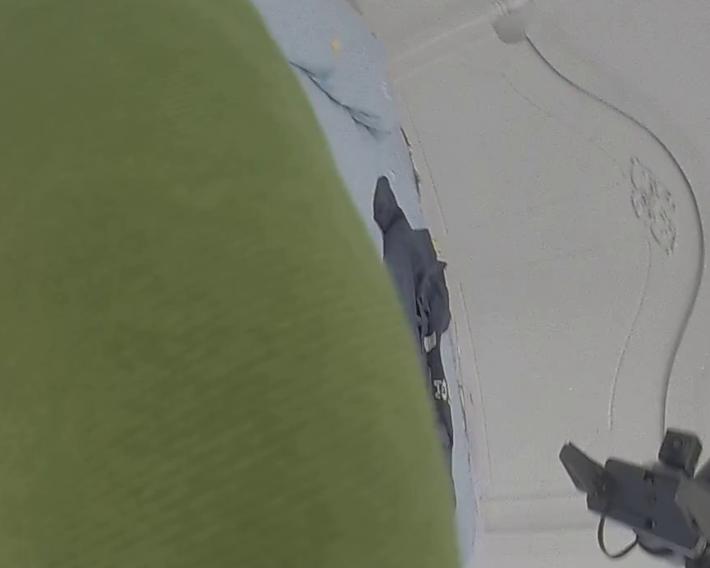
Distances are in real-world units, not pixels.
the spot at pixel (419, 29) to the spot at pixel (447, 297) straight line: 93.0cm
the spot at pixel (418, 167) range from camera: 129.9cm
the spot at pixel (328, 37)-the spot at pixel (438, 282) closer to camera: the spot at pixel (328, 37)
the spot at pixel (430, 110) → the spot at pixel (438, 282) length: 59.7cm
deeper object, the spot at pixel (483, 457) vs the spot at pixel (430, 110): the spot at pixel (430, 110)
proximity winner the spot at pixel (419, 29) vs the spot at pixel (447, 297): the spot at pixel (447, 297)
